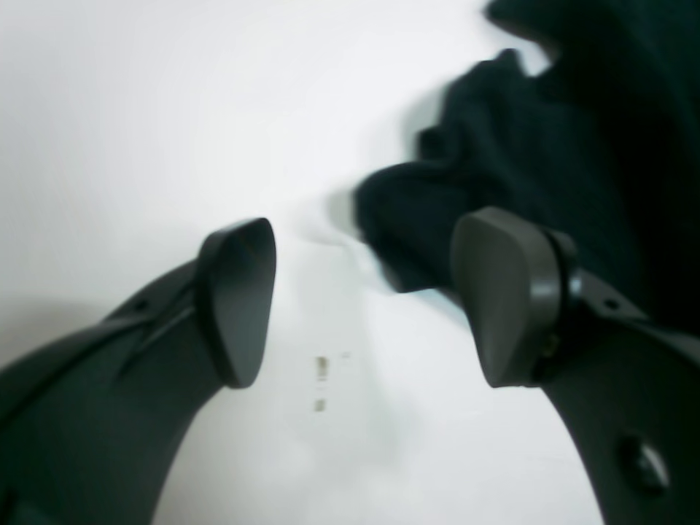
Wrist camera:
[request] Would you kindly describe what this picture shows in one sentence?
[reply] Two dark gripper fingers reach over a pale, smooth surface towards a crumpled piece of dark fabric, with more dark material at the upper right.
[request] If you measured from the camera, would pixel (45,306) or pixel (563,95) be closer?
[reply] pixel (45,306)
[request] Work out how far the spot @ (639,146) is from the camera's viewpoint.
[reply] 0.209 m
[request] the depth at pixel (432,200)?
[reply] 0.194 m
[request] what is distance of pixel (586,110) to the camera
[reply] 0.228 m
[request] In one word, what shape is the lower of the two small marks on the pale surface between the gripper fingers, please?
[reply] Square
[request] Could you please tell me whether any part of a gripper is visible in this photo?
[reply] Yes, it is.
